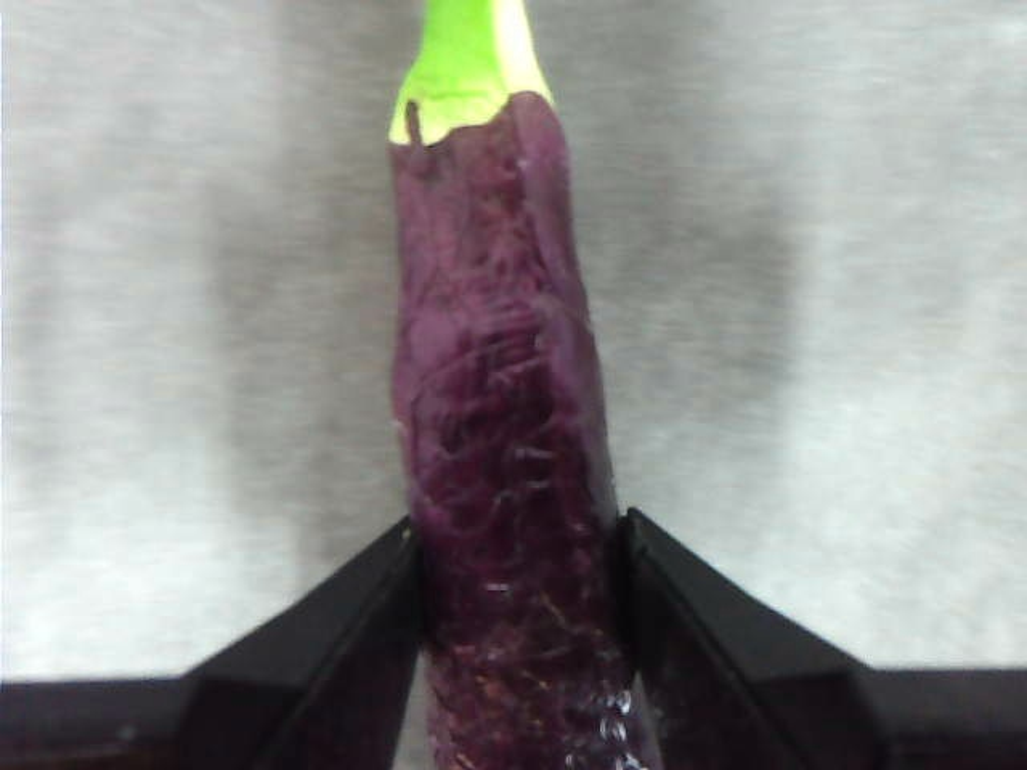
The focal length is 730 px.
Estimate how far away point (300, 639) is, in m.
0.09
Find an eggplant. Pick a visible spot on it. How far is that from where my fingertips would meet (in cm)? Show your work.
Where the fingertips would meet: pixel (525, 533), depth: about 13.3 cm
Eggplant: pixel (506, 432), depth: about 10.5 cm
Ahead = object depth - fingertip depth = 10.5 - 13.3 = -2.8 cm
Right of the fingertips: about -0.3 cm
Down from the fingertips: about -2.0 cm
Total distance = sqrt(ahead^2 + right^2 + down^2) = sqrt((-2.8)^2 + (-0.3)^2 + (-2.0)^2) = 3.5 cm
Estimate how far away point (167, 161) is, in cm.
13.3
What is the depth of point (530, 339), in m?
0.10
